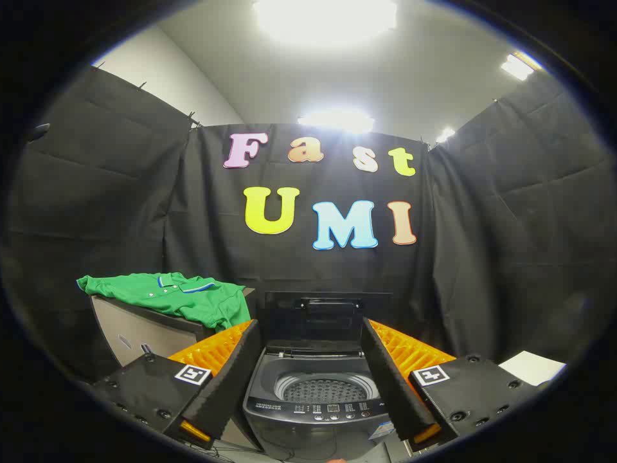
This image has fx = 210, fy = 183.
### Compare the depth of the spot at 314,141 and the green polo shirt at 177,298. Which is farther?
the spot at 314,141

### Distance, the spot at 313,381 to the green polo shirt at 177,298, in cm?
45.3cm

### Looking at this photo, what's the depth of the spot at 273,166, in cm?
126.4cm

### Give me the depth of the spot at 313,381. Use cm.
45.8cm

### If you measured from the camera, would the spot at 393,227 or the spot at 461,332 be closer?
the spot at 461,332

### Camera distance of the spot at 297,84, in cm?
196.5cm

